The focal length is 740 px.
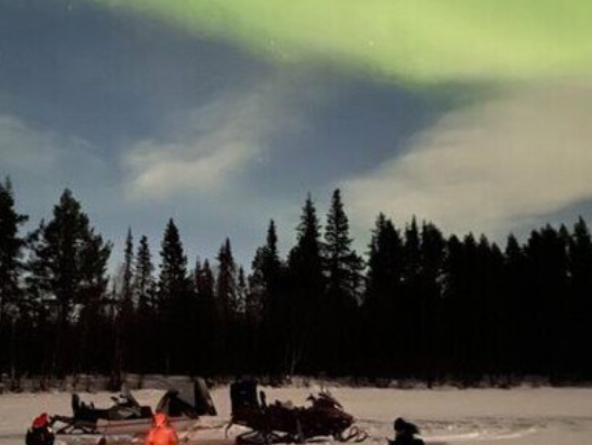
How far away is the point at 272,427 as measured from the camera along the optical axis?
72.9 feet

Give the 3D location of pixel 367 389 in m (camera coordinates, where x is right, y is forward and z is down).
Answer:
(5.50, 61.78, 13.28)

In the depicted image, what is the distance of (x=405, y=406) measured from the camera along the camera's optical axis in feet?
129

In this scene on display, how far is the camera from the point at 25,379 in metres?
55.7

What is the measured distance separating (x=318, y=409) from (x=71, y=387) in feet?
106

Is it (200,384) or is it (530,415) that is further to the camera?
(530,415)

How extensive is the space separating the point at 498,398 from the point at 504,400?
4.81 feet

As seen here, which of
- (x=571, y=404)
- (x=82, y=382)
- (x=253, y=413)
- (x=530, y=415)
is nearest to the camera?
(x=253, y=413)

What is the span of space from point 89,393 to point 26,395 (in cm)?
386

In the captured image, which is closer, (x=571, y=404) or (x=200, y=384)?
(x=200, y=384)

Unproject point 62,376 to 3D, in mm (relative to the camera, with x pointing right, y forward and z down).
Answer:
(-18696, 58306, 12367)

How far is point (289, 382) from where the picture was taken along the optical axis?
2543 inches

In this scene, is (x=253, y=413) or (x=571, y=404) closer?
(x=253, y=413)

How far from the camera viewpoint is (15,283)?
5766cm

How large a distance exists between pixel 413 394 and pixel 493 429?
27.3 metres

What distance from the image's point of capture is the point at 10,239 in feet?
188

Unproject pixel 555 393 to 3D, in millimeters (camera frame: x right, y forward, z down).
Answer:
(18442, 57706, 12250)

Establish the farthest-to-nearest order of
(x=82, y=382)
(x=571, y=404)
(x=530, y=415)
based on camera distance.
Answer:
1. (x=82, y=382)
2. (x=571, y=404)
3. (x=530, y=415)

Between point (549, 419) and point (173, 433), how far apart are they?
18.9 meters

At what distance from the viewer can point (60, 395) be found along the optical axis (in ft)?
146

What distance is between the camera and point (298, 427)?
74.0ft

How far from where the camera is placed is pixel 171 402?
78.3 ft

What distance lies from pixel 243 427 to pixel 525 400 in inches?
1003
